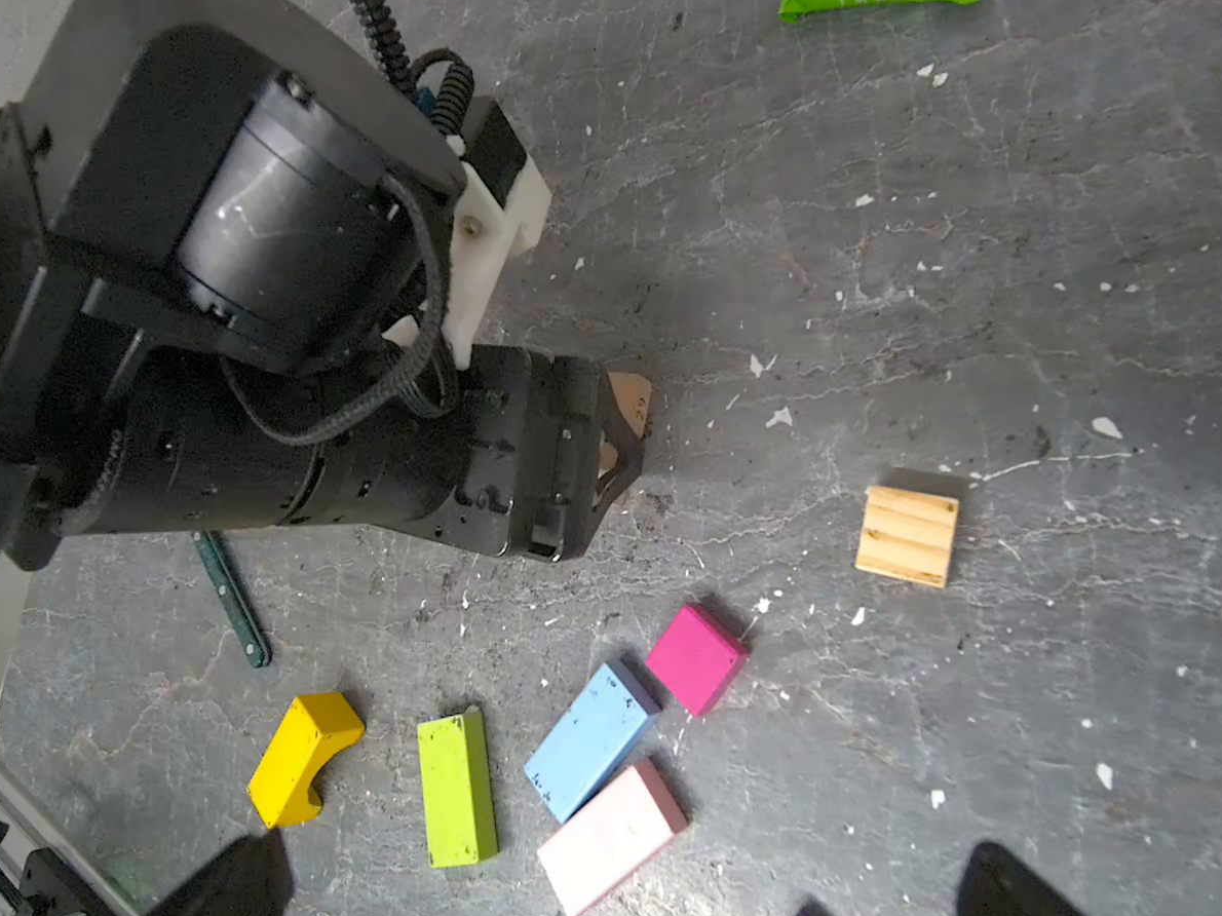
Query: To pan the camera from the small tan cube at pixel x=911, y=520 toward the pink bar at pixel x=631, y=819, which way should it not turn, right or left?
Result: Right
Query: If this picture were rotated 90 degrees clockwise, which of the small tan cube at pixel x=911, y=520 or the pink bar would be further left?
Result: The pink bar
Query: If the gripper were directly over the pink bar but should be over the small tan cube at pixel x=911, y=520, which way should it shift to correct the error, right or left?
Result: Right
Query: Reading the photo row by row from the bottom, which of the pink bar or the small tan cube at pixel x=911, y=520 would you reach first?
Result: The pink bar
